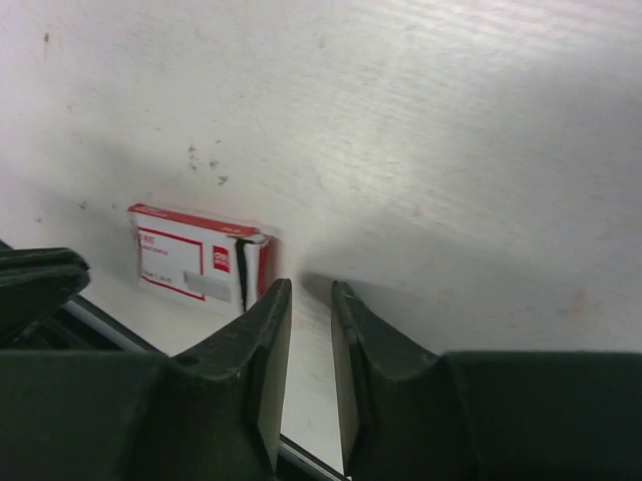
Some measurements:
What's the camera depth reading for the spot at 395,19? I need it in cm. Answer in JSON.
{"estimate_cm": 11.2}
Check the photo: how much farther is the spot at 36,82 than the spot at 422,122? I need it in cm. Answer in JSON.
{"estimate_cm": 7.8}
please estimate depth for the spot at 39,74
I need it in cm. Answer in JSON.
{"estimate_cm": 19.2}
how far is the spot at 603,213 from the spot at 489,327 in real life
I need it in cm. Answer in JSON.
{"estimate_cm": 4.7}
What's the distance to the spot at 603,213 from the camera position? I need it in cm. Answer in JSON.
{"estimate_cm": 10.4}
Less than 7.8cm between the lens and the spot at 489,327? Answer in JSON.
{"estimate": false}
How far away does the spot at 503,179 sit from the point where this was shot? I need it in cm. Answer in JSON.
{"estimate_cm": 11.2}
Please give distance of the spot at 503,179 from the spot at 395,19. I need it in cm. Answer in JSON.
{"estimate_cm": 5.5}
